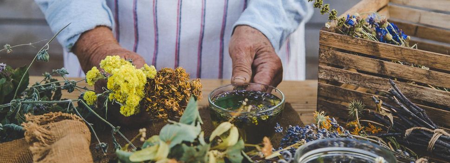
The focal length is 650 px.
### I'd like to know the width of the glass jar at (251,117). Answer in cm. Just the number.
11

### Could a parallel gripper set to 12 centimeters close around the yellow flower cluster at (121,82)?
yes

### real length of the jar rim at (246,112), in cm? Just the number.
11

